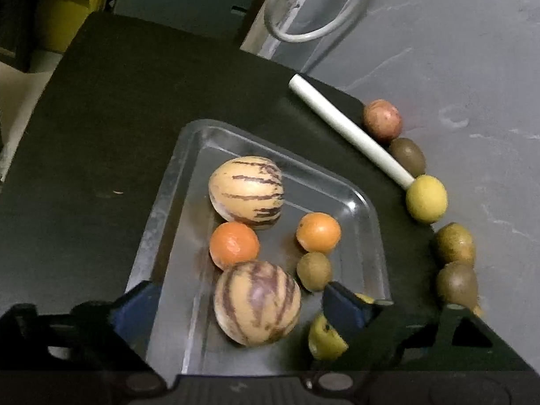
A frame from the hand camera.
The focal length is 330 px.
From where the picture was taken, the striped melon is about 214 mm away.
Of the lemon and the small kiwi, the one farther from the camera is the lemon.
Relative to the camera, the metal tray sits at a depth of 217 mm.
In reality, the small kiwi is 26 mm wide.
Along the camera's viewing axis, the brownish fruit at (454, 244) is 322 mm out.
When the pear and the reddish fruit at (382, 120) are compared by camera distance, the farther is the reddish fruit.
